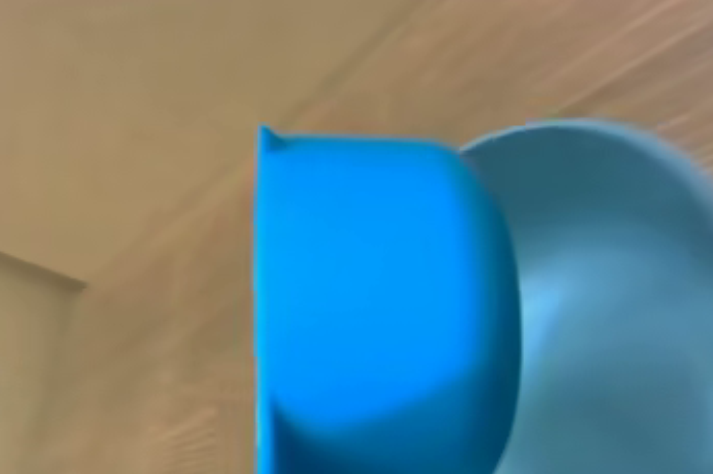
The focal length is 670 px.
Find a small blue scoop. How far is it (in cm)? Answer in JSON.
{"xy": [384, 256], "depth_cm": 9.3}
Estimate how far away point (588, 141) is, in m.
0.19
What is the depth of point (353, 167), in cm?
10.1
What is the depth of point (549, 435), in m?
0.24
